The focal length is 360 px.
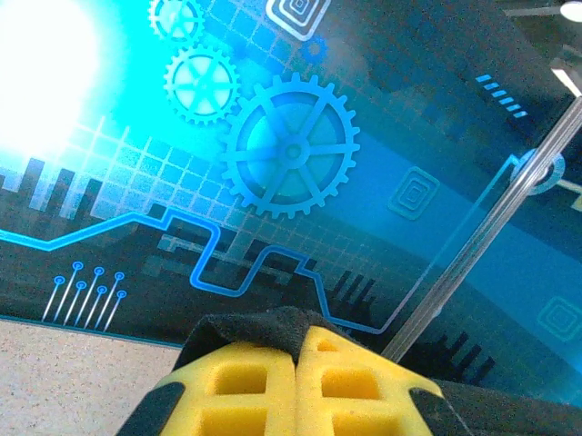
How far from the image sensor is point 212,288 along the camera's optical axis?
76.2cm

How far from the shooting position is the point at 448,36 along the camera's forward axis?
68.1 cm

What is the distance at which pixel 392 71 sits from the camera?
67.7cm

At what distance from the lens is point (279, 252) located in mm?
780

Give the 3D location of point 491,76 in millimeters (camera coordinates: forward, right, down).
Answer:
(755, 432, -304)

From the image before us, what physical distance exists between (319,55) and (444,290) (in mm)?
721

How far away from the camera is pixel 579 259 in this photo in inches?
30.34

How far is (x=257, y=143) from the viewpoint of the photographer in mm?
654

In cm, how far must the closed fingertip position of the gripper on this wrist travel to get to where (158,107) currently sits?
56.4

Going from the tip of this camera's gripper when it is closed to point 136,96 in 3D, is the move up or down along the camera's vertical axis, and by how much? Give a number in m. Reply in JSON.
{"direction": "up", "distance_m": 0.224}

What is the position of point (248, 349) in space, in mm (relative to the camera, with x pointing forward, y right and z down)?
(77, -9, 29)

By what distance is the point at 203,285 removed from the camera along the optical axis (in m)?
0.751

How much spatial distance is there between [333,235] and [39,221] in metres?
0.565

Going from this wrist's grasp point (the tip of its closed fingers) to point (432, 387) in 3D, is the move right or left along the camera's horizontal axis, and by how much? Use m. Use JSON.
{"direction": "right", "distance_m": 0.024}

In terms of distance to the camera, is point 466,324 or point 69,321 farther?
point 466,324

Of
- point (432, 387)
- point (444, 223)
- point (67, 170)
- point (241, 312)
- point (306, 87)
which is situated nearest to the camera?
point (432, 387)

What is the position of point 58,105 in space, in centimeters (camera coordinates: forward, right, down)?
(52.1, -34.6, -16.6)

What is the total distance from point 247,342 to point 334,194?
696mm

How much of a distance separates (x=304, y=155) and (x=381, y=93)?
0.194 metres

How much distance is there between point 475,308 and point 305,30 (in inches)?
31.12

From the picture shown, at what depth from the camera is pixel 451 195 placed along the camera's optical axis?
87.5 centimetres

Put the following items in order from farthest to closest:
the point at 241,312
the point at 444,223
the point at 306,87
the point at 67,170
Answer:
the point at 444,223 → the point at 241,312 → the point at 306,87 → the point at 67,170

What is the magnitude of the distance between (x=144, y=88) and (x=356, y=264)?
1.963ft

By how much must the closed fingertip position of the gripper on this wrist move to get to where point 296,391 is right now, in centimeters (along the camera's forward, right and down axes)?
(-3.2, 0.0, -0.4)

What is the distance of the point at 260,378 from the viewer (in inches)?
2.78

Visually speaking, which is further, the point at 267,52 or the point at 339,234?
the point at 339,234

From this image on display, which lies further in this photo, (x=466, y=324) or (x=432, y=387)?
(x=466, y=324)
